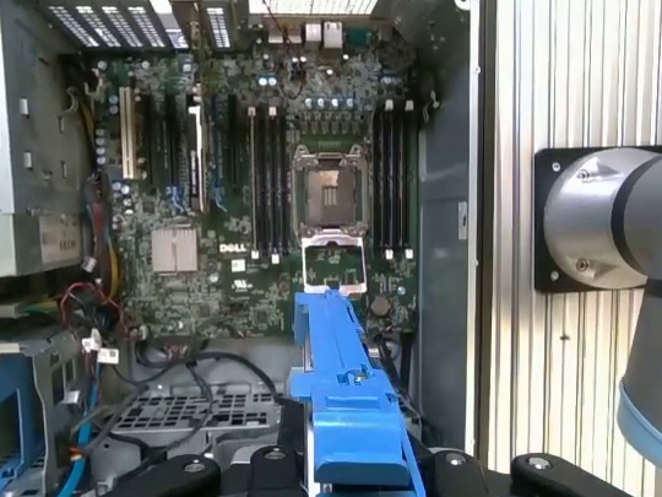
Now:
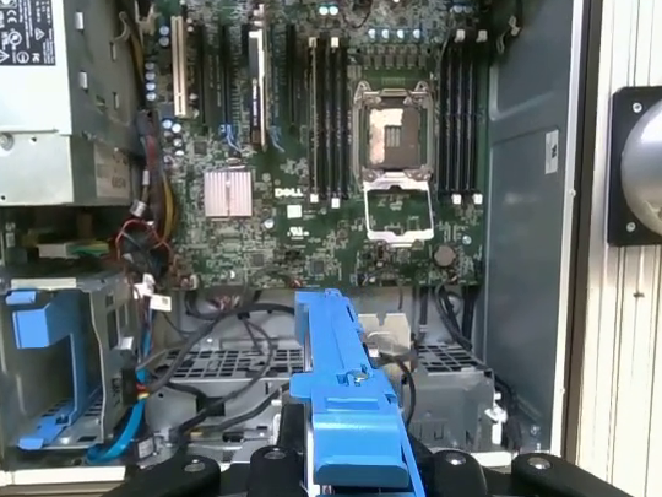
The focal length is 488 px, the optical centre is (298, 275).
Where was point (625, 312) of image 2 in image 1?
[553, 354]
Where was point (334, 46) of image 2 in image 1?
[272, 114]
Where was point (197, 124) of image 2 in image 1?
[146, 185]
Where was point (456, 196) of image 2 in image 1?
[388, 252]
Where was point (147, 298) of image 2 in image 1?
[95, 353]
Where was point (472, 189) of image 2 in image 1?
[405, 244]
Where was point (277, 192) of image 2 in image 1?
[222, 247]
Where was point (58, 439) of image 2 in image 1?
[2, 494]
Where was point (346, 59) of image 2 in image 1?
[285, 125]
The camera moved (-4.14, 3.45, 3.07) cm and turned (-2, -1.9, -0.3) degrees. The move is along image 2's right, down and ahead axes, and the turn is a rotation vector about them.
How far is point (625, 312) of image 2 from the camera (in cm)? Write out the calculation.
In image 1: (553, 354)
Lens distortion: small
Corrected for the turn = (553, 354) rotated by (2, 1.9, 0.3) degrees = (572, 339)
Disparity in x = 572 - 625 = -53 px
Pixels from centre = 572 - 298 = 274 px
Depth = (focal length * move right - pixels from centre * move ahead) / disparity = (488 * (-4.14) - 274 * 3.07) / (-53) = (-2020.32 - 841.18) / (-53) = -2861.5 / (-53) = 54.0 cm
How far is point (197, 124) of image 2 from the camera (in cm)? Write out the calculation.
In image 1: (146, 185)
Lens distortion: small
Corrected for the turn = (146, 185) rotated by (2, 1.9, 0.3) degrees = (163, 167)
Disparity in y = 167 - 124 = 43 px
Pixels from centre = 167 - 275 = -108 px
Depth = (focal length * move down - pixels from centre * move ahead) / disparity = (488 * 3.45 - (-108) * 3.07) / 43 = (1683.6 - (-331.56)) / 43 = 2015.16 / 43 = 46.9 cm
